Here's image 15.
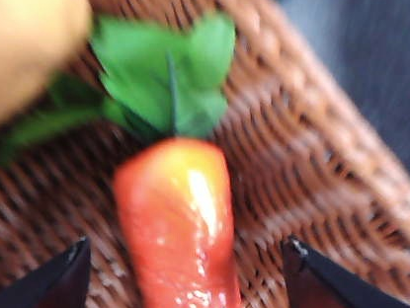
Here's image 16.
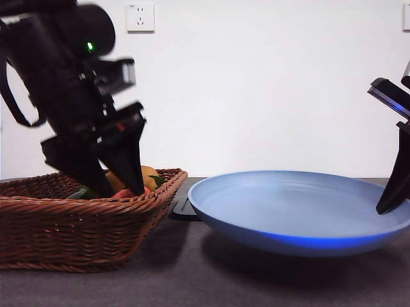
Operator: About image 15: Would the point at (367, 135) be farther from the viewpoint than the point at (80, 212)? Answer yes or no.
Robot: no
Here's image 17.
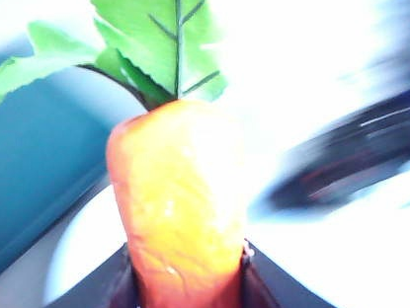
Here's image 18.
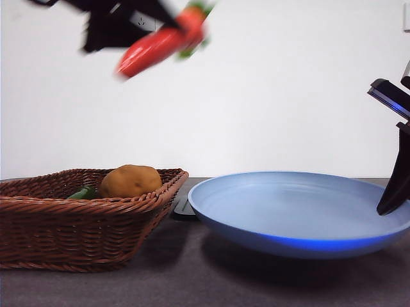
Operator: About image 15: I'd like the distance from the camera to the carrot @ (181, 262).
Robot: around 4.4 inches
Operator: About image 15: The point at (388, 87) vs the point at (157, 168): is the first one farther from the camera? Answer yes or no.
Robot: yes
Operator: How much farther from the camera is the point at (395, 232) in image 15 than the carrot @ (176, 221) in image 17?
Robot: 1.2 inches
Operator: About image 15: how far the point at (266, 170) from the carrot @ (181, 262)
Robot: around 2.3 inches
